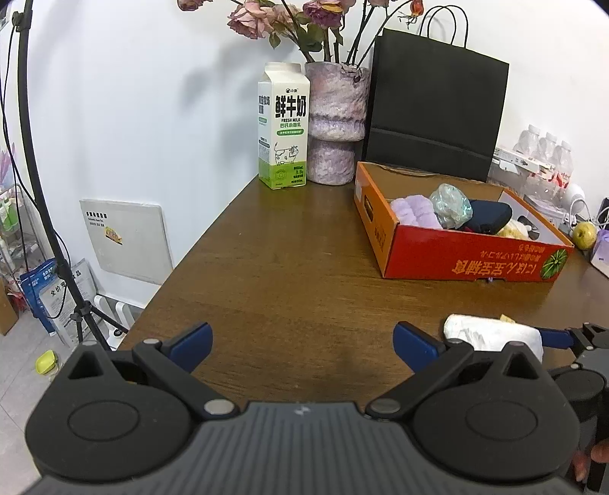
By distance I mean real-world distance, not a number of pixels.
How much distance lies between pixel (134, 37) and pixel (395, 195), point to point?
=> ~31.1 inches
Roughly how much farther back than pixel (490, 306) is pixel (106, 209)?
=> 21.0 inches, approximately.
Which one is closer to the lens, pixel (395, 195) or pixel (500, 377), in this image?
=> Looks like pixel (500, 377).
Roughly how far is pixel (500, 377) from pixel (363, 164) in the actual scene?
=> The distance is about 17.3 inches.
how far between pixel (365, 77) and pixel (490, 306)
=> Just about 16.8 inches.
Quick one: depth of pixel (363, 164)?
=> It's 17.9 inches away.
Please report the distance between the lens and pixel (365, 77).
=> Around 17.1 inches.
